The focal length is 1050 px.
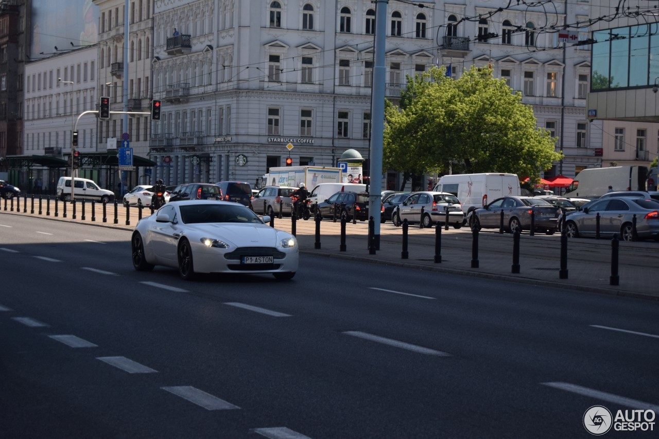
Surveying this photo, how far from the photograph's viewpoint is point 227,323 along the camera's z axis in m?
11.4

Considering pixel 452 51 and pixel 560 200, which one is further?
pixel 452 51

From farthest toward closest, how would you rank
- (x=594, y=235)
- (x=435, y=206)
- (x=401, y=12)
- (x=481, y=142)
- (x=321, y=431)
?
1. (x=401, y=12)
2. (x=481, y=142)
3. (x=435, y=206)
4. (x=594, y=235)
5. (x=321, y=431)

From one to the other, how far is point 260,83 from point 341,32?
7.56 metres

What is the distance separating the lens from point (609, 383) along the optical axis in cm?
821

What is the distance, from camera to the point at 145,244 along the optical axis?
18.1m

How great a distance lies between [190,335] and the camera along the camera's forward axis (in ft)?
34.3

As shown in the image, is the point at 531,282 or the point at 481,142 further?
the point at 481,142

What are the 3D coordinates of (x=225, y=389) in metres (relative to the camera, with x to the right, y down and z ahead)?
(-0.76, 1.24, 7.66)

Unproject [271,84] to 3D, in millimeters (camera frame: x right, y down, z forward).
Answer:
(-4163, -9733, 75500)

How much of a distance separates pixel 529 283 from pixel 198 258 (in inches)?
226

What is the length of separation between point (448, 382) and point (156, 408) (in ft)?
7.71

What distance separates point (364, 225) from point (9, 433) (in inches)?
1492

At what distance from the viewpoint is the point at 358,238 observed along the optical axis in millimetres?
32500

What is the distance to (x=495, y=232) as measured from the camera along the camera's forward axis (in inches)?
1519

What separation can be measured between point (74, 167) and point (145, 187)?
985cm

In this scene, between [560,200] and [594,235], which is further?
[560,200]

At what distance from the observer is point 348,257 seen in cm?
2328

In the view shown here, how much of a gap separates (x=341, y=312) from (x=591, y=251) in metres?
16.3

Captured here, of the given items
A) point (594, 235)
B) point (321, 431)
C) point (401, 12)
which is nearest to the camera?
point (321, 431)

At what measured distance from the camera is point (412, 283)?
57.3ft

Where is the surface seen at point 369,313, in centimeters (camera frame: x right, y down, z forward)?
(49, 114, 1278)

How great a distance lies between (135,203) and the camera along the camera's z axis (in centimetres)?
6750
